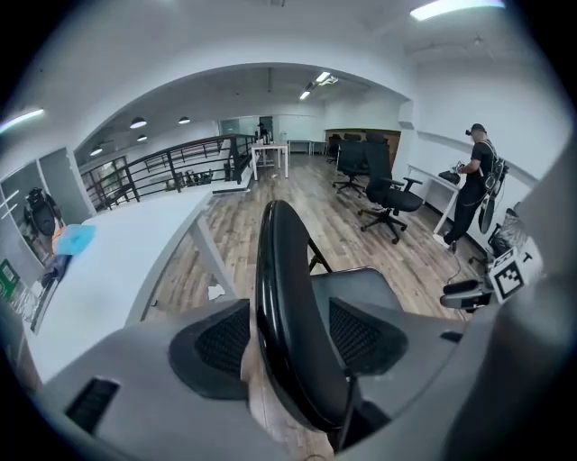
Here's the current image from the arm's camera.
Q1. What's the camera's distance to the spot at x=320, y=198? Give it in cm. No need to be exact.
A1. 216 cm

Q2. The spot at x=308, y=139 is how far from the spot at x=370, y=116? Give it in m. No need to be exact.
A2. 3.36 m

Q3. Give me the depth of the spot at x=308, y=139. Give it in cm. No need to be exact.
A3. 583 cm

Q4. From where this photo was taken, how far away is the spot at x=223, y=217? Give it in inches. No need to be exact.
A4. 67 in

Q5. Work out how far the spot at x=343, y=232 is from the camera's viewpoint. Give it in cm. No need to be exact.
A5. 146 cm

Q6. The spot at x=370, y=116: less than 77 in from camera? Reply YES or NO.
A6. NO

